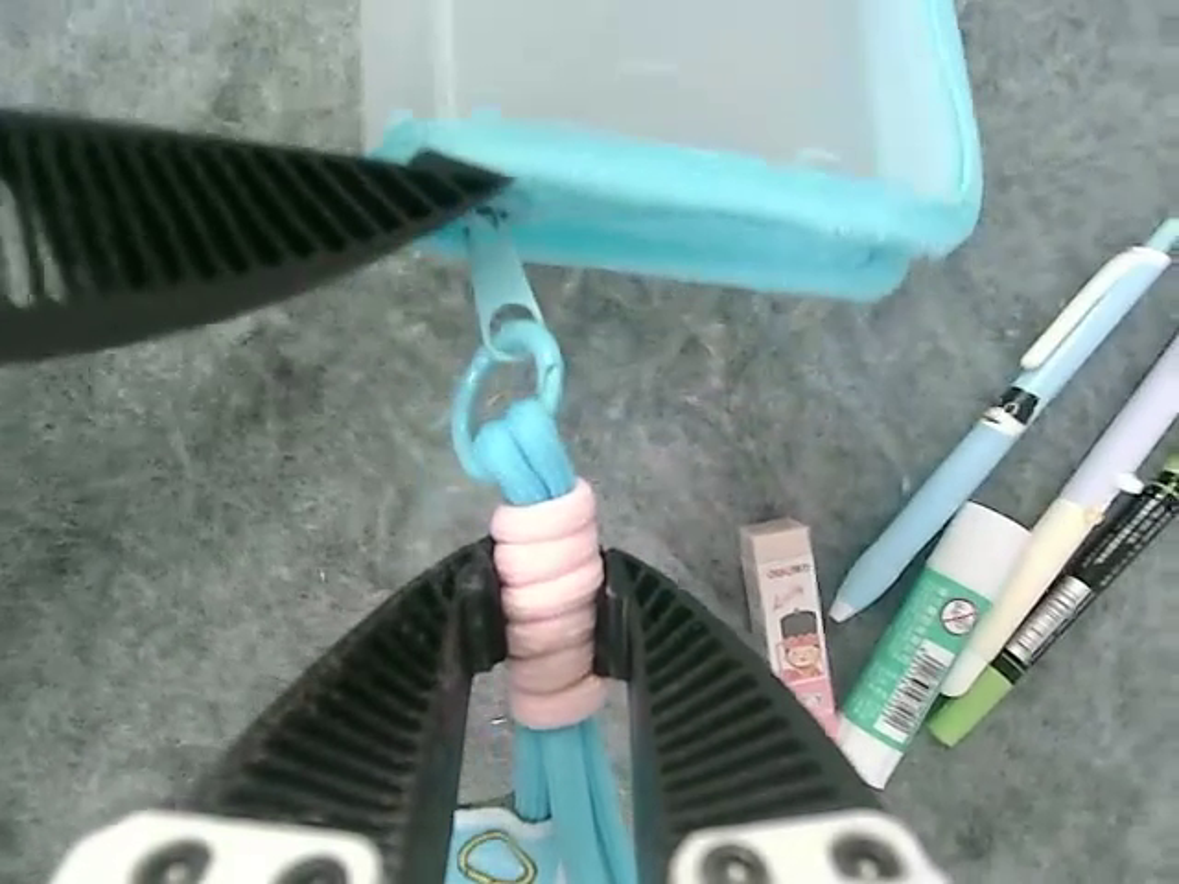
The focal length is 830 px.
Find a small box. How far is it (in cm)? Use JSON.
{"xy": [791, 608], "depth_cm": 22.5}
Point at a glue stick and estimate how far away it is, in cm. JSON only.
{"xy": [931, 647], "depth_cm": 22.9}
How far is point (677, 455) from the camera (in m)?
0.24
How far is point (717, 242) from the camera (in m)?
0.17
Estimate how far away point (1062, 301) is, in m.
0.25
